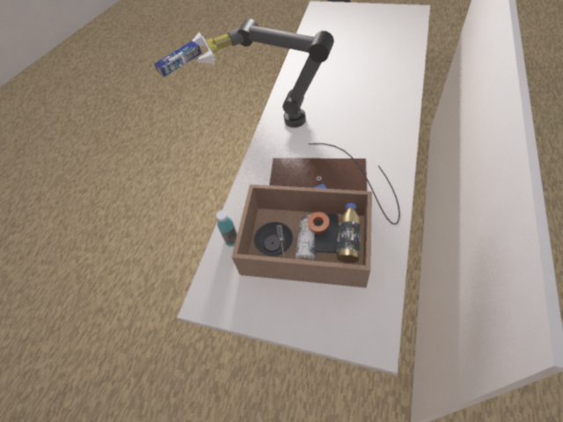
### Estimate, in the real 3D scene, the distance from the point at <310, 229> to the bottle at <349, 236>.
about 13.4 cm

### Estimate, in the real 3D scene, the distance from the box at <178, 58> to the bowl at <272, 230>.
about 72.1 cm

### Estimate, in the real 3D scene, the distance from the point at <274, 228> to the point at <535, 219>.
about 69.5 cm

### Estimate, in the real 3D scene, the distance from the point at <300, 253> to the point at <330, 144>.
about 50.1 cm

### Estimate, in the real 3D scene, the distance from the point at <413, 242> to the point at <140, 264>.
about 156.5 cm

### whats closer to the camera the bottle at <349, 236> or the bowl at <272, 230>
the bottle

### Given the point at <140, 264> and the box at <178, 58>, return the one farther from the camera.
the point at <140, 264>

